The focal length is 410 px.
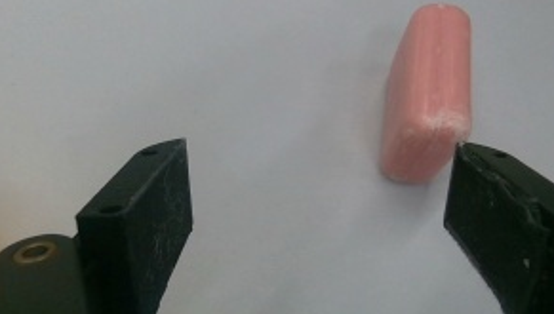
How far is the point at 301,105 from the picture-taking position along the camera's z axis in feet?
0.77

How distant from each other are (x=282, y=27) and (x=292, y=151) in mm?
86

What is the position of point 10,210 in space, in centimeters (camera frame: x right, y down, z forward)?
(-13.2, 2.7, 20.6)

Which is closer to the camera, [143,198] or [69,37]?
[143,198]

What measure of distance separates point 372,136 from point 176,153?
148 millimetres

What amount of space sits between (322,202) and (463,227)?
11.3cm

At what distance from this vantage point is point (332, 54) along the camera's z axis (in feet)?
0.82

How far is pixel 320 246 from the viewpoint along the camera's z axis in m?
0.20

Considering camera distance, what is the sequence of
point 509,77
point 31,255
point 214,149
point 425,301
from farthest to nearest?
1. point 509,77
2. point 214,149
3. point 425,301
4. point 31,255

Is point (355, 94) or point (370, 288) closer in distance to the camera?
point (370, 288)

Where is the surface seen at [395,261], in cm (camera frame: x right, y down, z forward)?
(5.7, 5.1, 19.4)

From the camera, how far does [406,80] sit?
186 millimetres

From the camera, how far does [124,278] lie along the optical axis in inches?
2.96

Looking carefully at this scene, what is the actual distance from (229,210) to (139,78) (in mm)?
97

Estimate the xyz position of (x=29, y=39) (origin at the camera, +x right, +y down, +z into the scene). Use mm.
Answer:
(-148, -71, 255)

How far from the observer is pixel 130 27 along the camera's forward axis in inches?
10.21

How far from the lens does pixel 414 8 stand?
26.8cm

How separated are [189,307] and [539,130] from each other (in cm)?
21.1

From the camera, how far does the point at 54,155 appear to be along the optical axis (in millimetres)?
220

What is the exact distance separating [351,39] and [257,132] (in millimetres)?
87

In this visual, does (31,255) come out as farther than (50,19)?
No

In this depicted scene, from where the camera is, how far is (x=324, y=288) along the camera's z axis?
0.19 meters

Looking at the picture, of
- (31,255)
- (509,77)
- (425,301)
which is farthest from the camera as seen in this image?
(509,77)
